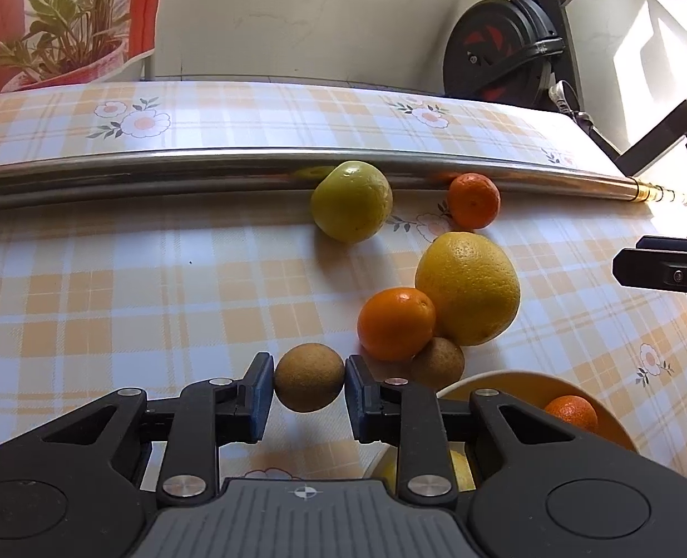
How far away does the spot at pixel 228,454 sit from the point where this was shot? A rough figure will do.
Somewhere near 0.16m.
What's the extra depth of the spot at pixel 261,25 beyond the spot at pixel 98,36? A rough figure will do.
Depth difference is 0.44m.
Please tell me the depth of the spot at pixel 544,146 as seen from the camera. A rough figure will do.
The spot at pixel 544,146 sits about 0.44m away.
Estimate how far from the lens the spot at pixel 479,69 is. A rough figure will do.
Its depth is about 1.14m.
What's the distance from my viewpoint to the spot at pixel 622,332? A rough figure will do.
0.28m or so.
